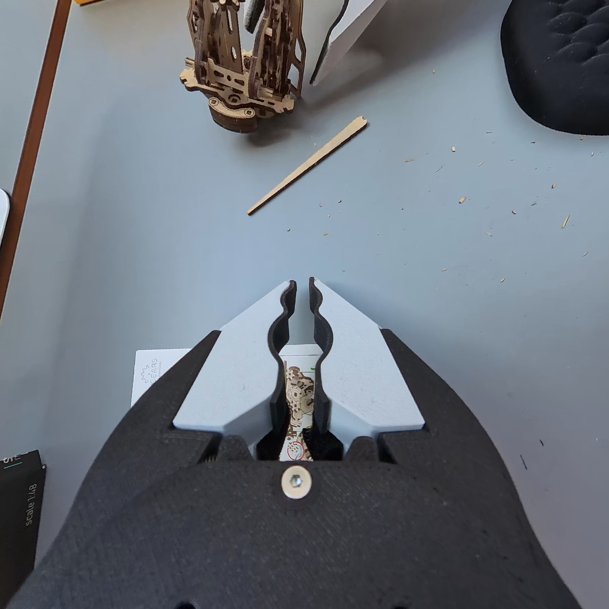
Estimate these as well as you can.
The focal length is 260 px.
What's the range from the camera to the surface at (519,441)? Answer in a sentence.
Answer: Relative to the camera, the surface at (519,441) sits at a depth of 13 centimetres.
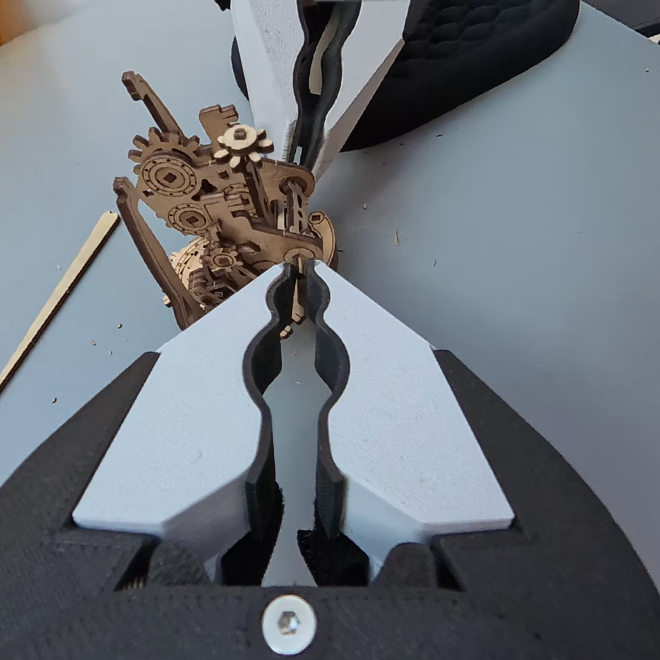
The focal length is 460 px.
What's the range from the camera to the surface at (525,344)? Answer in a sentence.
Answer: Relative to the camera, the surface at (525,344) sits at a depth of 18 centimetres.
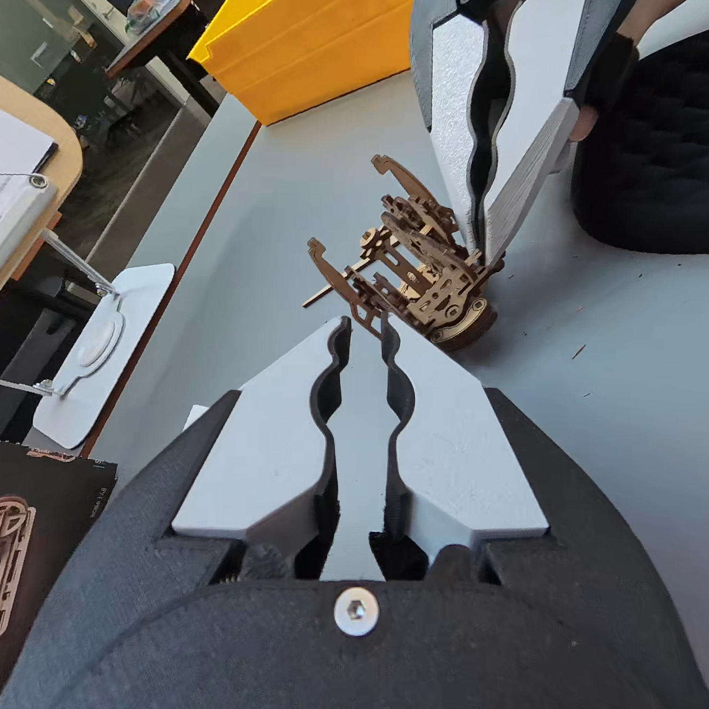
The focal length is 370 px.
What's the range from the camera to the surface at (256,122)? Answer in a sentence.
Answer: Relative to the camera, the surface at (256,122) sits at a depth of 51 centimetres.
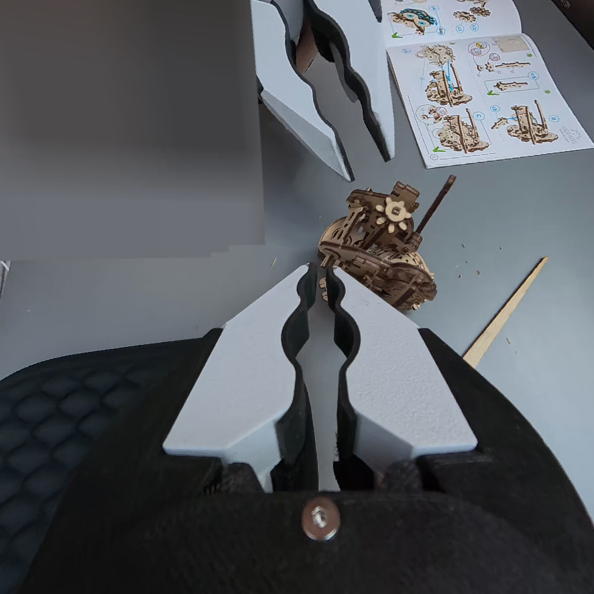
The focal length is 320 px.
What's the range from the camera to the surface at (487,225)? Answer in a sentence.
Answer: Relative to the camera, the surface at (487,225) sits at a depth of 22 centimetres.
